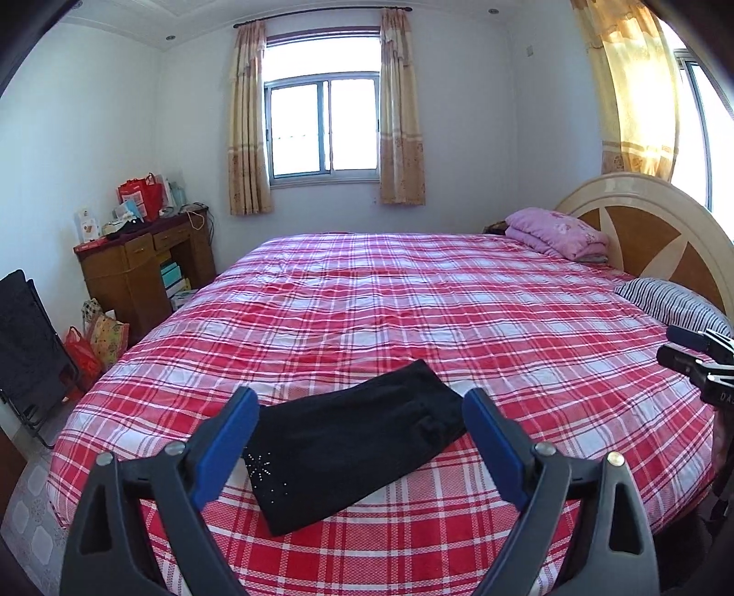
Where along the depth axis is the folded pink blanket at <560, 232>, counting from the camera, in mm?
1098
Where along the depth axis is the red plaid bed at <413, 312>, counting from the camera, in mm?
666
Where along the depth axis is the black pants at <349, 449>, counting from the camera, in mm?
303
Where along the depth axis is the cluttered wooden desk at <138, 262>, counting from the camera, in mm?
1364
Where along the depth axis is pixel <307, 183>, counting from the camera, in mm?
2184
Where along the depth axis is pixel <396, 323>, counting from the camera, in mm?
620
